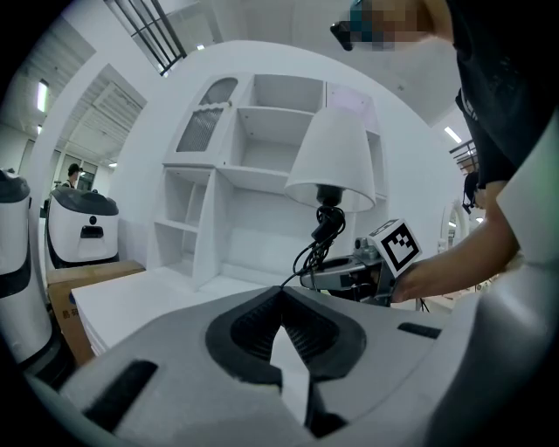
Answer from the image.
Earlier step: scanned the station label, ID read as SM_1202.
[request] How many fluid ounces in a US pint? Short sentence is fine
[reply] A US pint is 16 US fluid ounces.
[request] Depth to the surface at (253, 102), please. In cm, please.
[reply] roughly 62.8 cm
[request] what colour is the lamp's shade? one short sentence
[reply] The lamp's shade is white.
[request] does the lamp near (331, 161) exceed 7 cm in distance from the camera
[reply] yes
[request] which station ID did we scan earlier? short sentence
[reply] The scanned station ID was SM_1202.
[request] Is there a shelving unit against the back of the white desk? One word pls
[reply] Yes
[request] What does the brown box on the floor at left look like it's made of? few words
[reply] Looks like cardboard
